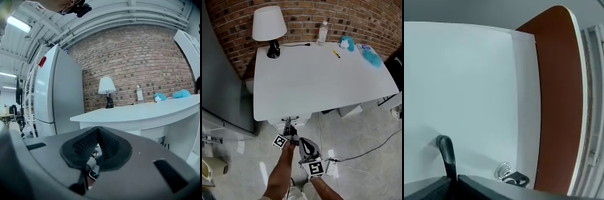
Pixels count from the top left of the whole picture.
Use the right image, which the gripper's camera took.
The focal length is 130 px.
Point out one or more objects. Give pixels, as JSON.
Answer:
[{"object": "open drawer", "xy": [418, 95]}, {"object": "black handle", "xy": [446, 152]}]

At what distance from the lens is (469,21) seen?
1.879 feet

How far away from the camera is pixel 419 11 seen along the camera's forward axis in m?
0.392

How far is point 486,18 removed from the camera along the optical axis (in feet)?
1.885

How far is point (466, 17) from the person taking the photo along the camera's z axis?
0.540 metres

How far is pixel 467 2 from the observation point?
1.420 feet
